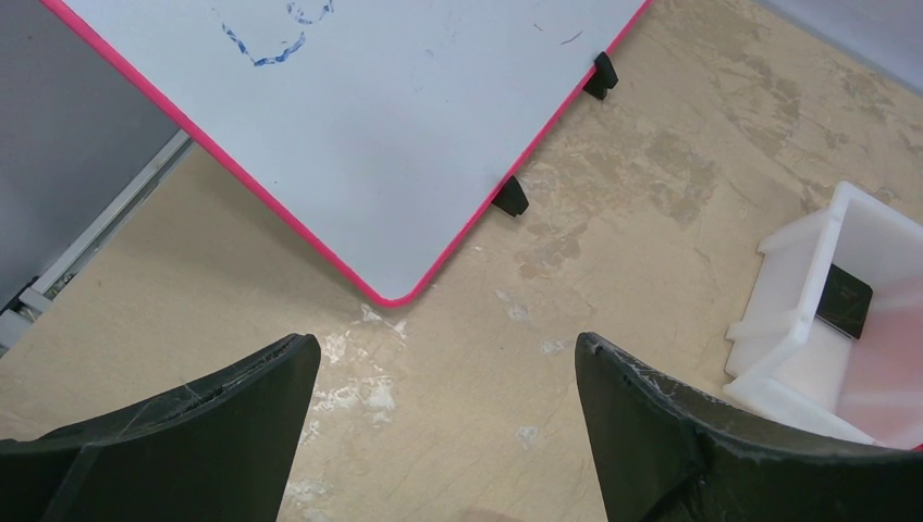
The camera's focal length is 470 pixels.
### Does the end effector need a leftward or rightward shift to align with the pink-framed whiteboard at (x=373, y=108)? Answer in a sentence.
The lateral correction needed for the pink-framed whiteboard is to the left.

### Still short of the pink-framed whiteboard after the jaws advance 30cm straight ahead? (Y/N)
N

